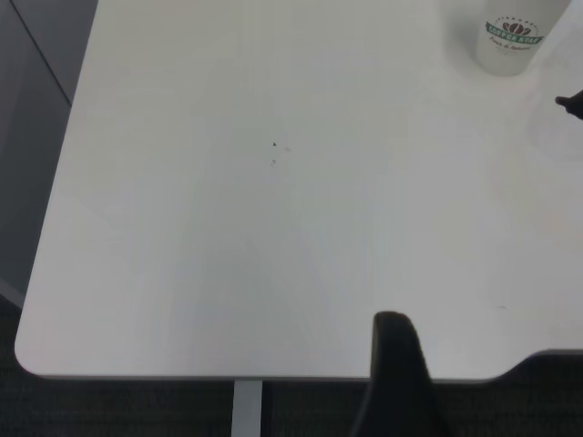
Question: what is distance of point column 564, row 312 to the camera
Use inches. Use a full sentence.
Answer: Looking through the camera, point column 564, row 312 is about 18.9in away.

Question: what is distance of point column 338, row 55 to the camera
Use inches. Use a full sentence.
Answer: Looking through the camera, point column 338, row 55 is about 24.7in away.

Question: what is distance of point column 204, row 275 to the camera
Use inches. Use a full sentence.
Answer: Looking through the camera, point column 204, row 275 is about 19.8in away.

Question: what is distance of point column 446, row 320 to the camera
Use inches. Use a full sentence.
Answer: Looking through the camera, point column 446, row 320 is about 18.8in away.

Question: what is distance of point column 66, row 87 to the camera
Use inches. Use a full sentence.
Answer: Looking through the camera, point column 66, row 87 is about 45.7in away.

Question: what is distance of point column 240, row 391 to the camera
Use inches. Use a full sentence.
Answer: Looking through the camera, point column 240, row 391 is about 50.3in away.

